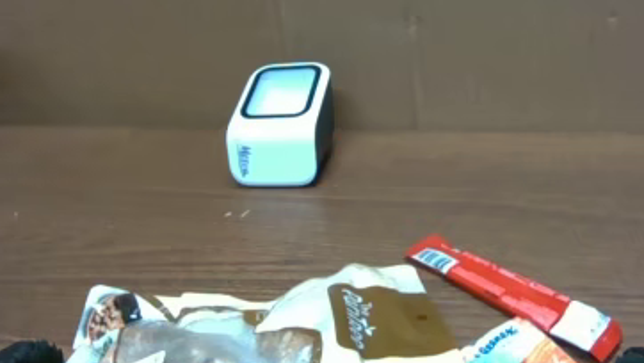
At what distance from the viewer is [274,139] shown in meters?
0.55

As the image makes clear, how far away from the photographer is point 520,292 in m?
0.37

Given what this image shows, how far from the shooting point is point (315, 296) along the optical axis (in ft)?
1.18

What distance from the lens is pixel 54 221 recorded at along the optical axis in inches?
22.62

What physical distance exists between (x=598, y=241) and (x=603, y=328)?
11.3cm

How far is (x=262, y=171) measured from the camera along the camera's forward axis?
1.871ft

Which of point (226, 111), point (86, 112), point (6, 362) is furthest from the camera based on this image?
point (86, 112)

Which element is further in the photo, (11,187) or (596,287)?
(11,187)

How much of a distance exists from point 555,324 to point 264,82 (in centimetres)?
38.6

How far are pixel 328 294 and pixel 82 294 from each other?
0.709ft

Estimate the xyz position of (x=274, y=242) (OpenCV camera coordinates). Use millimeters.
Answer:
(-39, 51, 485)

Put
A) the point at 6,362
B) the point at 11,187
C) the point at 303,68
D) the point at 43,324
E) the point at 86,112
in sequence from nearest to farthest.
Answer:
the point at 6,362 < the point at 43,324 < the point at 303,68 < the point at 11,187 < the point at 86,112

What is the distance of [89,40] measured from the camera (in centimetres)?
78.7

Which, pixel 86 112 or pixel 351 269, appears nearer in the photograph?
pixel 351 269

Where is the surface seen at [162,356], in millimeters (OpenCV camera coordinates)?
(-89, 98, 330)

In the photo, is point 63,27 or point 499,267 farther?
point 63,27

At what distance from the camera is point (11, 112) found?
0.92 m

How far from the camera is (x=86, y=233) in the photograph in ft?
1.78

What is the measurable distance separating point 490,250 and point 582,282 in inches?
2.75

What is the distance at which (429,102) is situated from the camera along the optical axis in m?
0.64

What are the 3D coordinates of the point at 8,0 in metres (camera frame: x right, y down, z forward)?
(-0.442, -0.255, 0.812)

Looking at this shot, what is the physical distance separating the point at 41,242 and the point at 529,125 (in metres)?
0.50

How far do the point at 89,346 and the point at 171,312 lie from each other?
5.8cm
